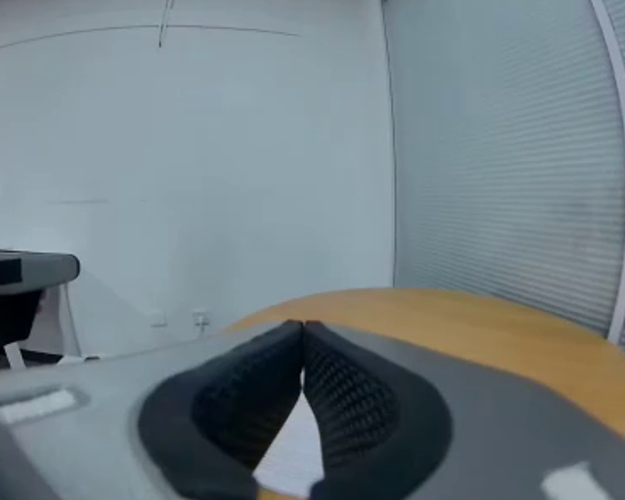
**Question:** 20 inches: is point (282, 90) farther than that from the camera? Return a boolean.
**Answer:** true

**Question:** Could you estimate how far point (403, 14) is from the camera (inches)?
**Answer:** 40.7 inches

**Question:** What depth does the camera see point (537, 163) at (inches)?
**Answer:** 25.5 inches

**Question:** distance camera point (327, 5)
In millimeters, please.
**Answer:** 1338 millimeters

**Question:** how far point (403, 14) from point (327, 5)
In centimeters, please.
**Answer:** 68.1 centimeters

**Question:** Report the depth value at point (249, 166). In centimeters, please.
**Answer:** 141.2 centimeters

